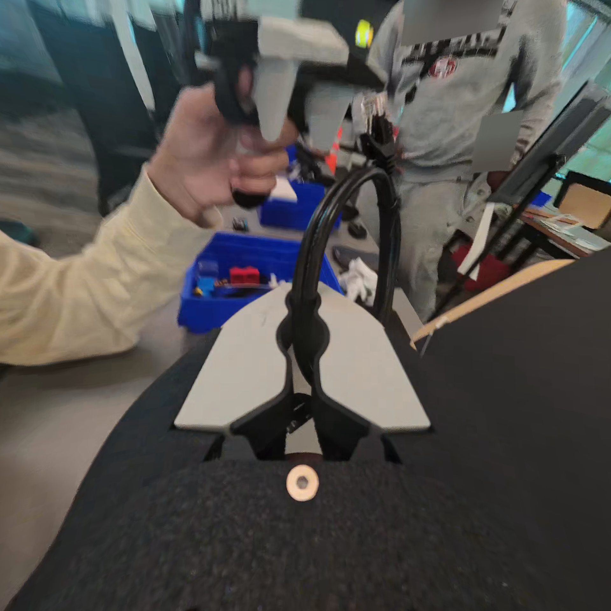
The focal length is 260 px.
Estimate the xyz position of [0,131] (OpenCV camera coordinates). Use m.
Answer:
(-2.821, -1.607, 2.373)

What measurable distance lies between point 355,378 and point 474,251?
53.02 inches

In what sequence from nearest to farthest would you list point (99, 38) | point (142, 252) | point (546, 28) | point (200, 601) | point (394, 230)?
point (200, 601) → point (394, 230) → point (142, 252) → point (546, 28) → point (99, 38)

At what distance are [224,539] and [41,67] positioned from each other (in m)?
4.921

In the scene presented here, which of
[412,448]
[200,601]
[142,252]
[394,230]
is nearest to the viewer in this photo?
[200,601]

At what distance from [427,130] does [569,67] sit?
20.159ft

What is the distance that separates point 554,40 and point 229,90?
116.5cm

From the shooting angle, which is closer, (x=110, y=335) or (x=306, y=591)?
(x=306, y=591)

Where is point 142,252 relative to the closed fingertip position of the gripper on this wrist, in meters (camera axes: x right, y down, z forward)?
(-0.180, -0.049, 0.140)

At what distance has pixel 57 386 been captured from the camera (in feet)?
1.158

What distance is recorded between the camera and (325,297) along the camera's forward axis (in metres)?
0.113

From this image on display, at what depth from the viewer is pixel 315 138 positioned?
22.7 cm

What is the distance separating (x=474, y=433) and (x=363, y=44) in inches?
160.24

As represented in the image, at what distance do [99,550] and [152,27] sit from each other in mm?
2591

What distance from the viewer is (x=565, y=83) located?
4.356 m

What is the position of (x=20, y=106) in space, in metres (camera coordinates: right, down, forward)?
(-3.043, -2.131, 2.740)

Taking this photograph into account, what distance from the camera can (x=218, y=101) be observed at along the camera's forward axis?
7.21 inches

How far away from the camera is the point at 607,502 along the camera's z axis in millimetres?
202

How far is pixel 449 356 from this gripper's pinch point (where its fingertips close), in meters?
0.289

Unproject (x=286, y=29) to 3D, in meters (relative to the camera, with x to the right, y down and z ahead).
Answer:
(-0.010, -0.154, 0.144)

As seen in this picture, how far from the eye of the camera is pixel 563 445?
0.233 m

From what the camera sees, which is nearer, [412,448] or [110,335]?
[412,448]

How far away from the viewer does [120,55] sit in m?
1.065

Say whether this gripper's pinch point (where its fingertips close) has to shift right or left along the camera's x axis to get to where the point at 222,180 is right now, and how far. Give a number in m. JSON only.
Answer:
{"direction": "left", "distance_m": 0.082}

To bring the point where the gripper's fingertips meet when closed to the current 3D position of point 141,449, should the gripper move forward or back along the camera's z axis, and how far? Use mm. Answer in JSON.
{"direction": "back", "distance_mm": 85}

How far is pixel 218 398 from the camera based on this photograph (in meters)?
0.069

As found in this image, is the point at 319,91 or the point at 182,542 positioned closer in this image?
the point at 182,542
